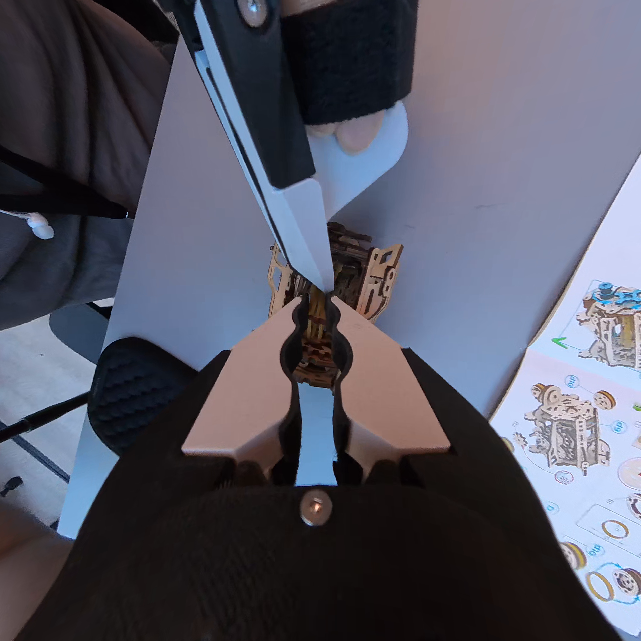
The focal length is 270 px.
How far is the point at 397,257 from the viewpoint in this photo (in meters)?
0.141

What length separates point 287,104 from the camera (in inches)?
2.67

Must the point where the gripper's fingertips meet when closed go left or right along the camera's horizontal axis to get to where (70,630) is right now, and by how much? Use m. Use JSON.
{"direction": "left", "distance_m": 0.033}

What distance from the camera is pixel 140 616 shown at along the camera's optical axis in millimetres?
39

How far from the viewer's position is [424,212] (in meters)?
0.186

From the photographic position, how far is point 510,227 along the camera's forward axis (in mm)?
173

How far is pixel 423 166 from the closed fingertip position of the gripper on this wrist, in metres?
0.119

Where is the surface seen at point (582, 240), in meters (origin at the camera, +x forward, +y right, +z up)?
(0.163, 0.159, 0.048)

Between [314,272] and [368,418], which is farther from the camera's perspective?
[314,272]

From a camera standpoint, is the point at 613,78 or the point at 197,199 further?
the point at 197,199

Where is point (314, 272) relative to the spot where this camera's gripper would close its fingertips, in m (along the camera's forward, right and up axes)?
(-0.034, -0.001, 0.008)

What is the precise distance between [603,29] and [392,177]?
0.128m

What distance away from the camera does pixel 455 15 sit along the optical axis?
0.166 m

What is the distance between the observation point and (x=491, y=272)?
0.179 metres

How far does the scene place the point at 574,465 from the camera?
175 mm

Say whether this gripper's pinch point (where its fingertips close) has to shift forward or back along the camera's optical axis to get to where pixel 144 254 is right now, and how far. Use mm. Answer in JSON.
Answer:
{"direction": "forward", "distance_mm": 105}

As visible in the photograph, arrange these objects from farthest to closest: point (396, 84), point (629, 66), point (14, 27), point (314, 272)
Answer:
point (14, 27) > point (629, 66) > point (314, 272) > point (396, 84)

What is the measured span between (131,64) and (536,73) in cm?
35.1

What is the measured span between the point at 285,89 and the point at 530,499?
0.350 ft

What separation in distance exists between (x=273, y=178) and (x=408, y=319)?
0.148 meters

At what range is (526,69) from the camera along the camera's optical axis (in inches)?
6.30

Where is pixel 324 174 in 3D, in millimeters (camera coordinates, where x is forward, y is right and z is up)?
(96, 1, 52)

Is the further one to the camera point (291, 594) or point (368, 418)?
point (368, 418)

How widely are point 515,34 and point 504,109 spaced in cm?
4.0

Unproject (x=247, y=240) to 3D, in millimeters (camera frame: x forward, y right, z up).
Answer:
(226, -61, 67)

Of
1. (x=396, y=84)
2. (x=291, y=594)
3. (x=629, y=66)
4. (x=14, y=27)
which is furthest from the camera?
(x=14, y=27)

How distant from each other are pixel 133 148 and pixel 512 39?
0.316 meters
